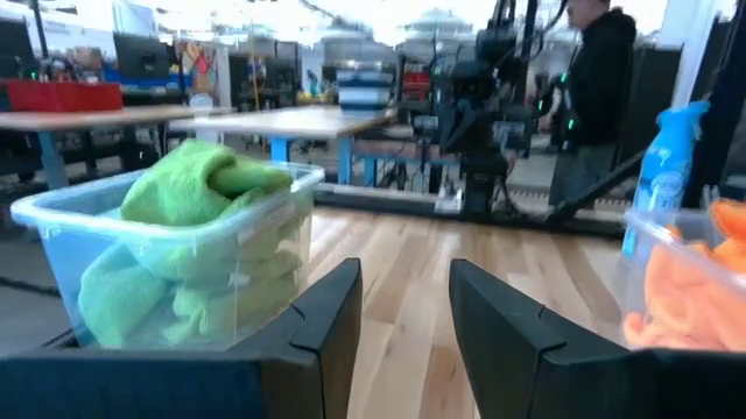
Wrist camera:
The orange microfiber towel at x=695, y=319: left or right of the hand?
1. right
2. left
1. right
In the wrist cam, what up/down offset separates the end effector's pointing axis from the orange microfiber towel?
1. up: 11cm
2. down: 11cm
2. down: 11cm
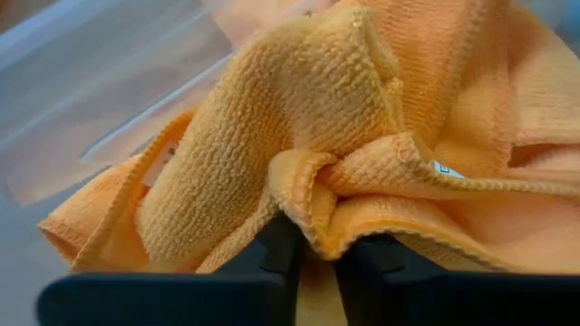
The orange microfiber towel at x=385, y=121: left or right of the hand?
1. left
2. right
2. right
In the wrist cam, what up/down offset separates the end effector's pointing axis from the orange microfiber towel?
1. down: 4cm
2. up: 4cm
2. up: 4cm
